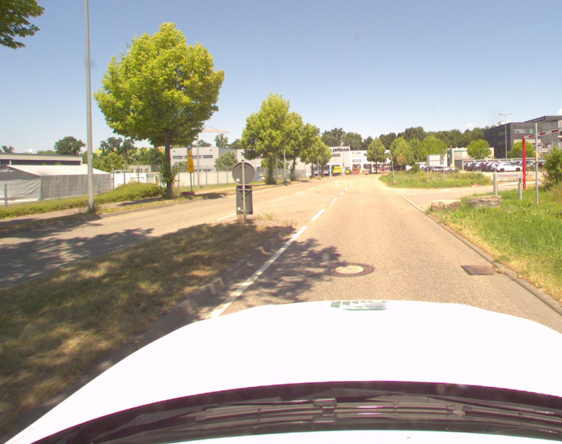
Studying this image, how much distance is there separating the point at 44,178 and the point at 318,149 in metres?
36.3

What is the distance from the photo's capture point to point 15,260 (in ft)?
23.8

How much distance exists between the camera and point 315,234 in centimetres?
857

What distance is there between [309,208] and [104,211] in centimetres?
702

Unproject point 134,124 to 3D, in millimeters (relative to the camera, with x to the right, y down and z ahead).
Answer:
(-5866, -4055, 15614)

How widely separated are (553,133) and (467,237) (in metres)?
9.66

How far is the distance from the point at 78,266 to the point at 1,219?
11.3 metres

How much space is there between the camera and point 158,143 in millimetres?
18031

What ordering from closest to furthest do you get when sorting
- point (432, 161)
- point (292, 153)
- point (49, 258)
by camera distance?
point (49, 258) → point (432, 161) → point (292, 153)

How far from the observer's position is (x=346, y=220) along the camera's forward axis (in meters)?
10.4

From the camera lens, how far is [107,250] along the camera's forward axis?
7.83 m

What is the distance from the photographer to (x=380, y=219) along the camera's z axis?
10397 millimetres

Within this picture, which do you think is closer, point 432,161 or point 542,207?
point 542,207

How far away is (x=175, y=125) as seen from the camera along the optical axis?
17.8m

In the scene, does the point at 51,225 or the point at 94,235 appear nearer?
the point at 94,235

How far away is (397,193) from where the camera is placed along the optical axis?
22628mm

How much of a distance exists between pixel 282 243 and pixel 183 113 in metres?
13.8

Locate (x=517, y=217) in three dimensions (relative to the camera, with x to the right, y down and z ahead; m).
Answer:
(5.74, -0.03, 7.68)

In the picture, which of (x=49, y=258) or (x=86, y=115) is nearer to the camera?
(x=49, y=258)

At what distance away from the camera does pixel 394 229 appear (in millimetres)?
8681

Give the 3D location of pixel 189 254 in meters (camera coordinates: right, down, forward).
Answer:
(-1.40, 0.48, 6.29)

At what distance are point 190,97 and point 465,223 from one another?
14.0m

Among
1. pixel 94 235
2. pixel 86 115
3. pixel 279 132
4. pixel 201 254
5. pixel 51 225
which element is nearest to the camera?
pixel 201 254
